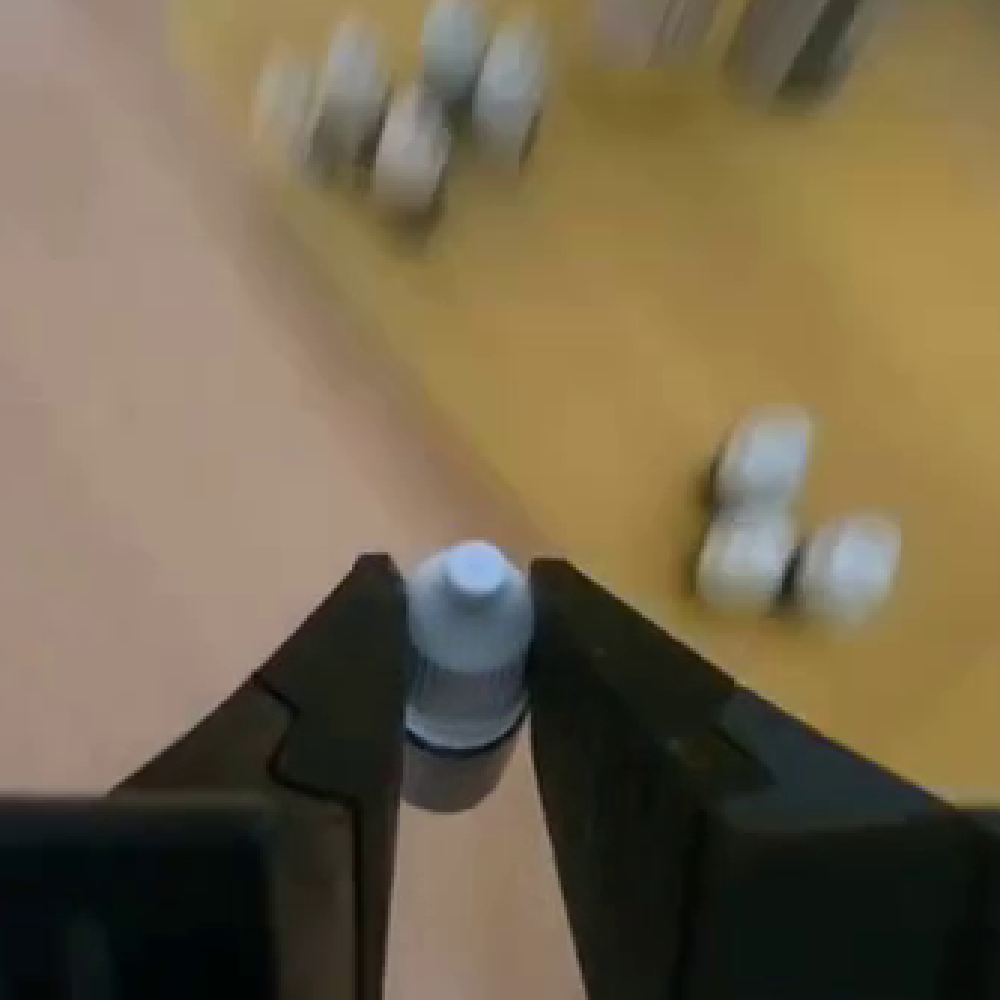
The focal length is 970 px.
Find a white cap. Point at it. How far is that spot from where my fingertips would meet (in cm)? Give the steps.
Where the fingertips would meet: at (472, 632), depth ~ 10.9 cm
White cap: at (473, 601), depth ~ 9.4 cm
Forward = object depth - fingertip depth = 9.4 - 10.9 = -1.5 cm
Right of the fingertips ~ -0.1 cm
Down from the fingertips ~ -0.5 cm
Total distance = sqrt(forward**2 + right**2 + down**2) = sqrt((-1.5)**2 + (-0.1)**2 + (-0.5)**2) = 1.6 cm
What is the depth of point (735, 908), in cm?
5.7
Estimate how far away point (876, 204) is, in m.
0.280
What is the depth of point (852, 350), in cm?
26.9
